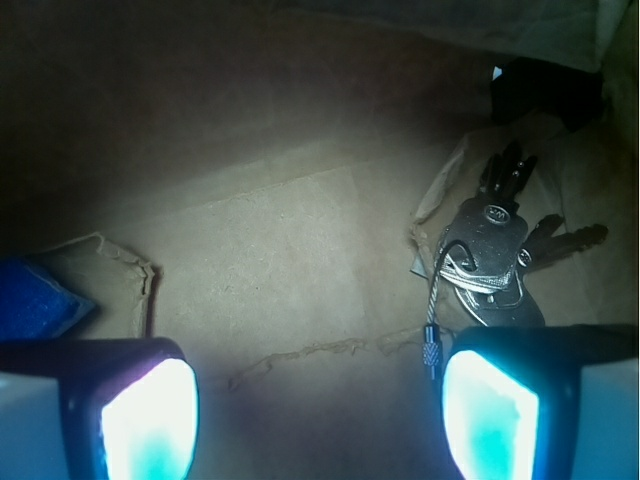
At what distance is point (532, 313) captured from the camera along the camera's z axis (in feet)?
0.353

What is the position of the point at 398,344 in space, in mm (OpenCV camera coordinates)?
(32, 34, 111)

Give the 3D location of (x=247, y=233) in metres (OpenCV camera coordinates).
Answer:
(-0.020, -0.004, 0.120)

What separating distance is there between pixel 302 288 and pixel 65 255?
0.087m

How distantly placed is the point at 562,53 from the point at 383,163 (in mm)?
64

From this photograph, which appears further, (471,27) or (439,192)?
(439,192)

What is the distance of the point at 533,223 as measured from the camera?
0.373ft

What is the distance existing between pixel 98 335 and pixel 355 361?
0.289 ft

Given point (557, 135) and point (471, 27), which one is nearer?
point (471, 27)

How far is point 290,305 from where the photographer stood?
0.376ft

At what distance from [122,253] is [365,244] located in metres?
0.087

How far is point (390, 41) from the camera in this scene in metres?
0.107

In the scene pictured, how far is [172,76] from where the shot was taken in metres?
0.102

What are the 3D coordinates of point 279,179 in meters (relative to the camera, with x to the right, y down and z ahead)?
(-0.009, -0.024, 0.123)

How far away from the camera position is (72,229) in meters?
0.117

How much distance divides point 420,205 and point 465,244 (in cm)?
2.0

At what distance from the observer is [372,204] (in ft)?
0.400

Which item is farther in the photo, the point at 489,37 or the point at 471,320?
the point at 471,320

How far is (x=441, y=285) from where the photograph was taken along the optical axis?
0.371ft

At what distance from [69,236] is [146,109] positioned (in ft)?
0.179

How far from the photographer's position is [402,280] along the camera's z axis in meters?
0.116
